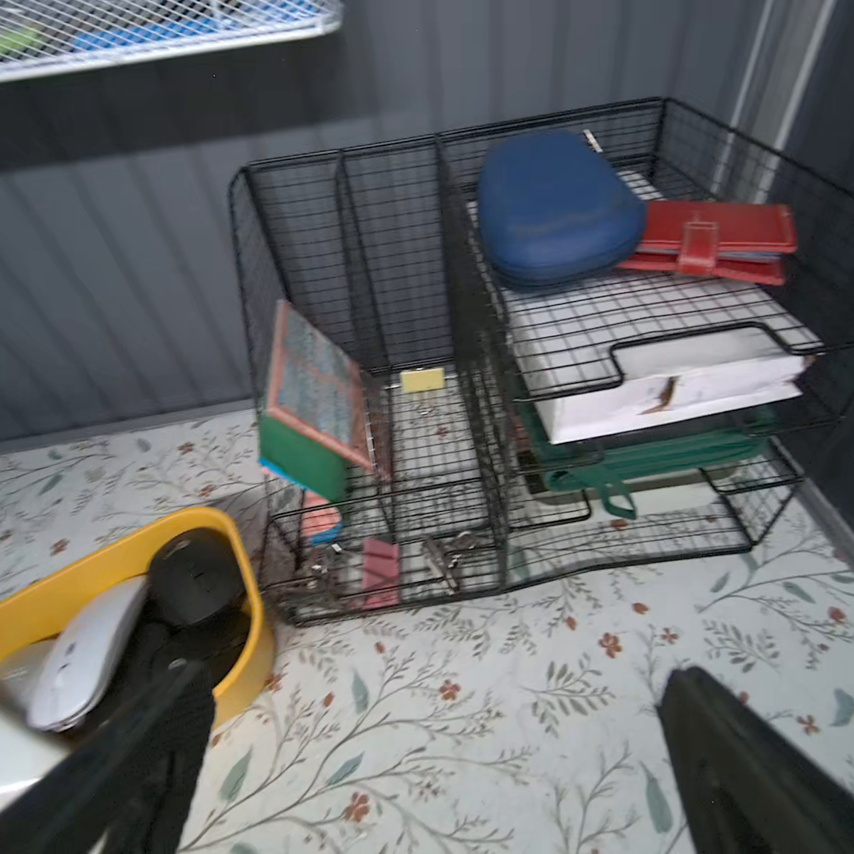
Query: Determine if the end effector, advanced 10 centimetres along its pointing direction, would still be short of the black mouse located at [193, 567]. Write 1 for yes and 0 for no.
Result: 1
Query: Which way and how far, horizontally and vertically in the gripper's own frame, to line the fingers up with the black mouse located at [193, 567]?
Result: left by 211 millimetres, down by 198 millimetres
